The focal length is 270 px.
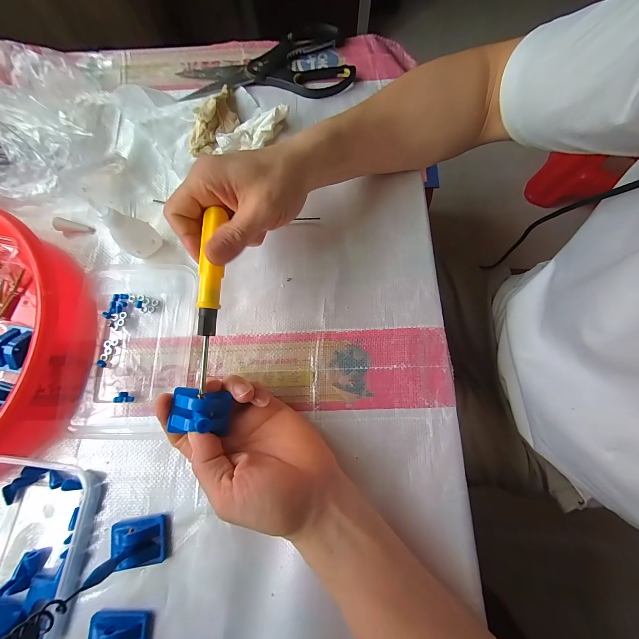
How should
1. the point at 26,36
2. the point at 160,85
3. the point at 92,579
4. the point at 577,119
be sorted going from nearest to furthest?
the point at 92,579
the point at 577,119
the point at 160,85
the point at 26,36

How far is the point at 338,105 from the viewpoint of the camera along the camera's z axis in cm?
34.8

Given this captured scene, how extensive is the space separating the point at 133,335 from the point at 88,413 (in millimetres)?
80

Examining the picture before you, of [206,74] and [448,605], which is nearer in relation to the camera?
[448,605]

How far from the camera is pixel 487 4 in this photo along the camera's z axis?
0.775 meters

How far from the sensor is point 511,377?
340mm

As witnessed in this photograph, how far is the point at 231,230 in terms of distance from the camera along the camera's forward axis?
0.203m

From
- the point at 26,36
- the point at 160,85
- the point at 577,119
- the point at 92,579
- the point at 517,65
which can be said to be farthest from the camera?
the point at 26,36

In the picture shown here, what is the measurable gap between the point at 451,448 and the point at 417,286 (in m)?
0.153

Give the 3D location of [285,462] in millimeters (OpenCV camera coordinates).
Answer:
(-25, 103, 197)

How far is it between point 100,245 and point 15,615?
1.072 ft

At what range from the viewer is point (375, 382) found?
0.844 feet

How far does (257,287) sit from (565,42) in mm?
325

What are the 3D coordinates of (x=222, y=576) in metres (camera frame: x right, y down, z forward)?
(-0.079, 0.210, 0.224)

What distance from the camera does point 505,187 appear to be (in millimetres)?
1279

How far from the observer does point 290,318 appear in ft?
0.909

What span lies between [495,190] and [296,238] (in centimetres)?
141.8

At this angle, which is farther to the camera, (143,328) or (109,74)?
(109,74)

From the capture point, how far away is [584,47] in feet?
0.672

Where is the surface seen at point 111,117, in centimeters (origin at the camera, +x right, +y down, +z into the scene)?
(-26.5, -25.7, 35.0)

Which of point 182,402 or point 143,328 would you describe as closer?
point 182,402

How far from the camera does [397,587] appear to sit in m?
0.181

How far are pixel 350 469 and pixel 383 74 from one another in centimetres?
46.7
